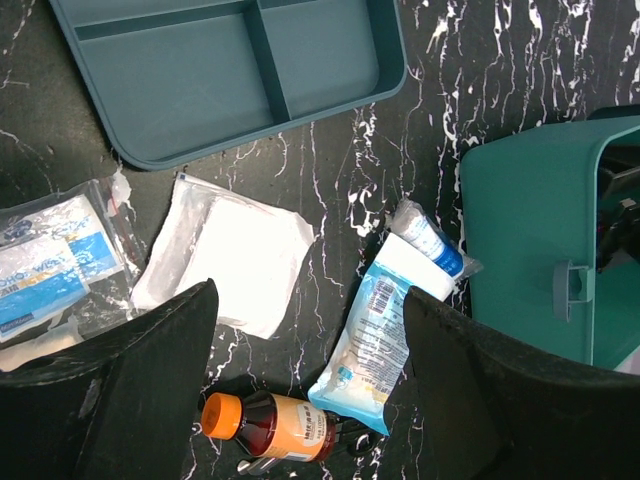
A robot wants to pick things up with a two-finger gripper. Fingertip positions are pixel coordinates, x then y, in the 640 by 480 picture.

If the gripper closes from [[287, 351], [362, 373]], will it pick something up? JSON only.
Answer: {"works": false, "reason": "finger_hits_object"}

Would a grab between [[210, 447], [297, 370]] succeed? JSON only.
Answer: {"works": true}

